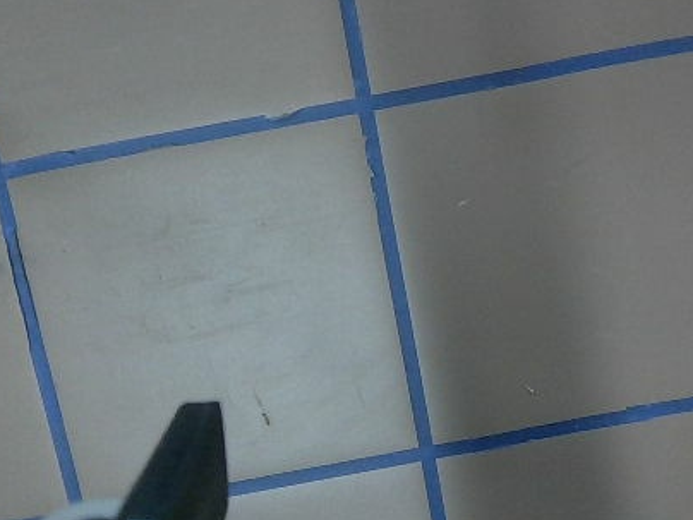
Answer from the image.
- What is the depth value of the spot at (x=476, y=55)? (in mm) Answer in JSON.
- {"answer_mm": 493}
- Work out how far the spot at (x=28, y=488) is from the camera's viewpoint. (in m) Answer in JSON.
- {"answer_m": 0.563}
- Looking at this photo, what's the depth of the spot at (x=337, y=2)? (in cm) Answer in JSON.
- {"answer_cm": 49.2}
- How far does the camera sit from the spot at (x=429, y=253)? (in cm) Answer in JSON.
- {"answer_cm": 51.9}
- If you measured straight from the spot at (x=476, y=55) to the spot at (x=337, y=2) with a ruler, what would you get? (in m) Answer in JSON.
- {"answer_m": 0.092}
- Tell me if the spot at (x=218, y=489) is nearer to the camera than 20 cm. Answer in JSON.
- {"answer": true}
